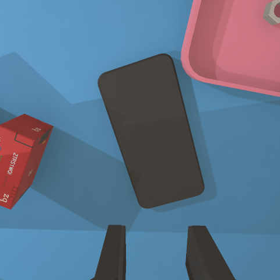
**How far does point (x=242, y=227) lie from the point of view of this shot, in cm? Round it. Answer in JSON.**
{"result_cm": 30}

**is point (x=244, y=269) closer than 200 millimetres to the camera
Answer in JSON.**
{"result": false}

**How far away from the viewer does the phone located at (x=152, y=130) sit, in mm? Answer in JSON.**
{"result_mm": 249}

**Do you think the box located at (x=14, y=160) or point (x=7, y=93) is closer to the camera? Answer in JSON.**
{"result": "box located at (x=14, y=160)"}

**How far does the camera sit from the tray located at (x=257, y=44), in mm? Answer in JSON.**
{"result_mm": 234}

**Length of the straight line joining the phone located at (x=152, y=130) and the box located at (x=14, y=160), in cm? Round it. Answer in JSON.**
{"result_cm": 13}

